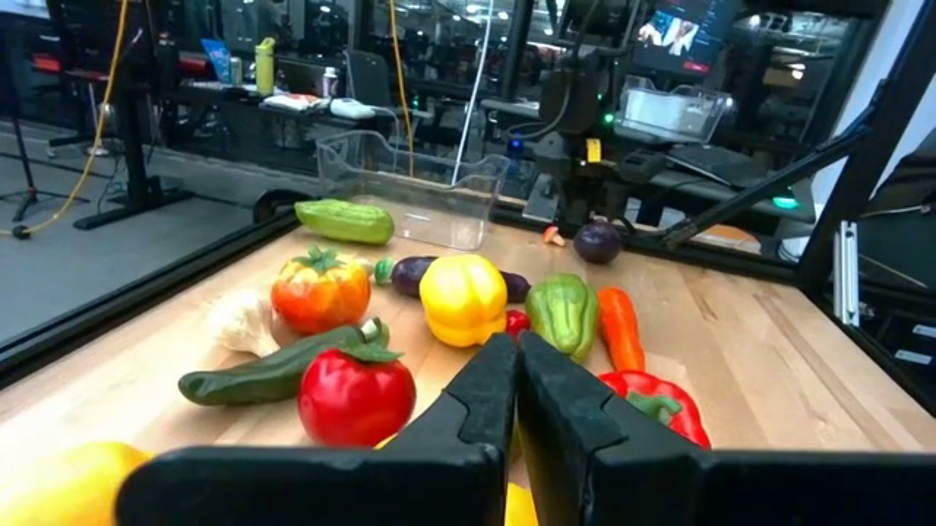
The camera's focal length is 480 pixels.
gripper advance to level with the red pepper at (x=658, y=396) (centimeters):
13.5
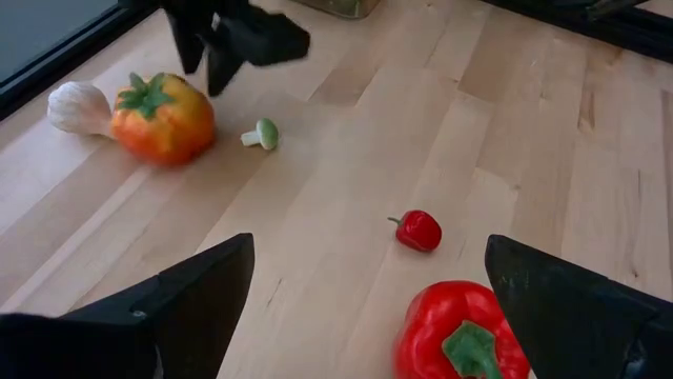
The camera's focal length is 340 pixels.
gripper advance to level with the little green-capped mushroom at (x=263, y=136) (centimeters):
21.6
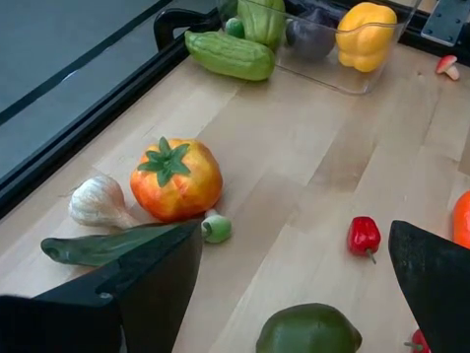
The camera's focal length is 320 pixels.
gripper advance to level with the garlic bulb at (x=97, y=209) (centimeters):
15.8
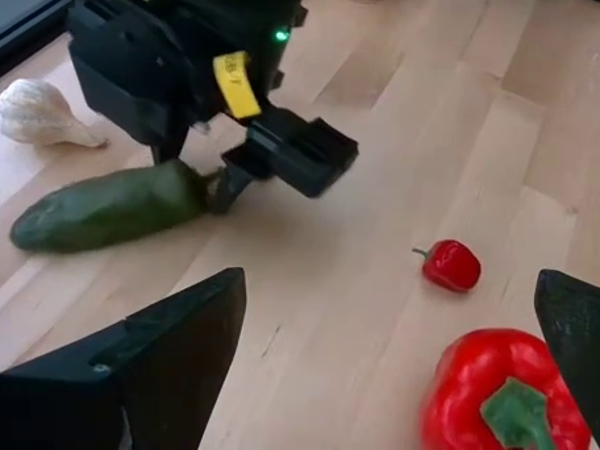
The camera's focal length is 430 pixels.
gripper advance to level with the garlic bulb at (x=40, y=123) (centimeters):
20.4
